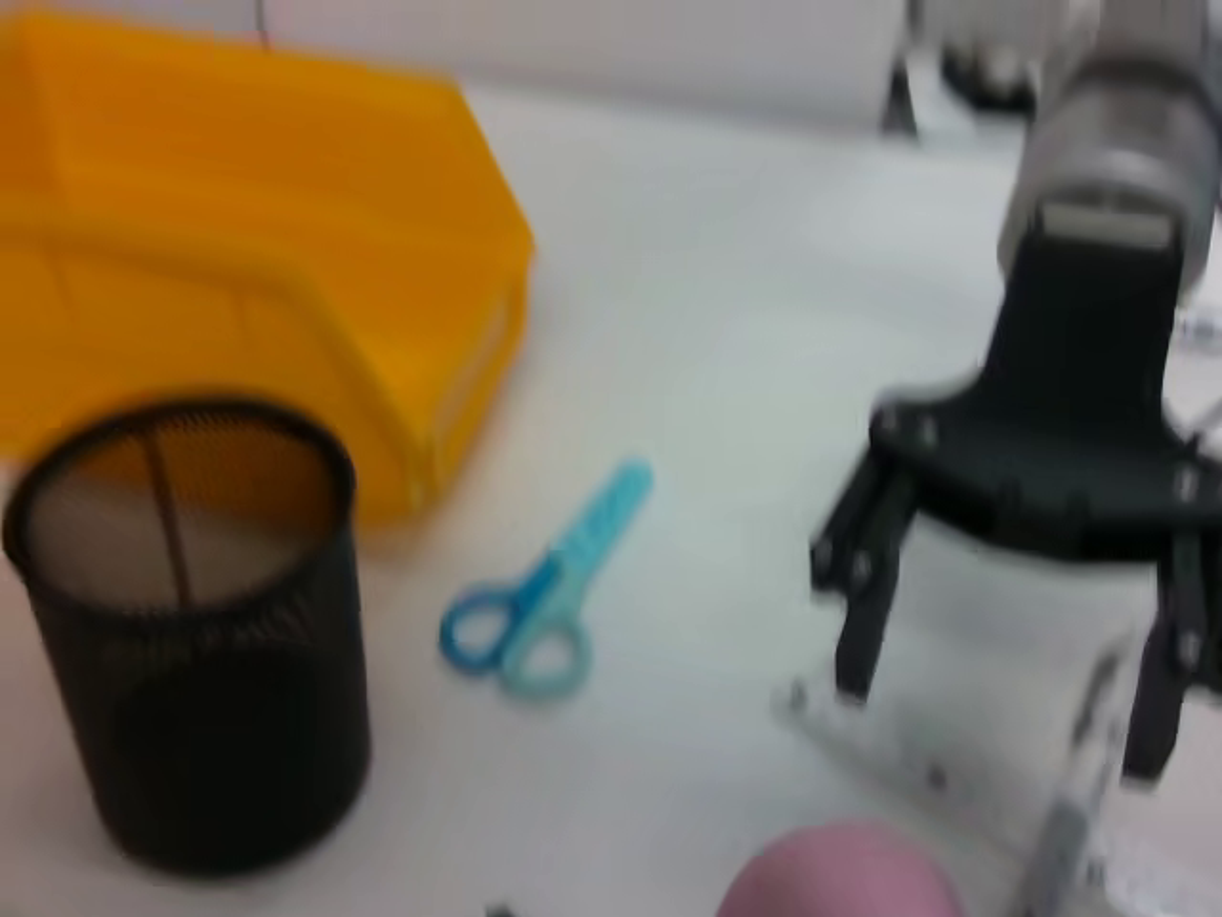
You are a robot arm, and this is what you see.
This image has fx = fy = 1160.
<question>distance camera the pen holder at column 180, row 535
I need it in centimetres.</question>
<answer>34.1cm</answer>
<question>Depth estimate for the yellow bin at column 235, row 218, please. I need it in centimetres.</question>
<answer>49.8cm</answer>
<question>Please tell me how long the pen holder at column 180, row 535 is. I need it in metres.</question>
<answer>0.128m</answer>
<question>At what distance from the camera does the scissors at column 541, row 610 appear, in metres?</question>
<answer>0.403m</answer>
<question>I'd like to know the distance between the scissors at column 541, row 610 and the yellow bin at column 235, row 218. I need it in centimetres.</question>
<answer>22.6cm</answer>
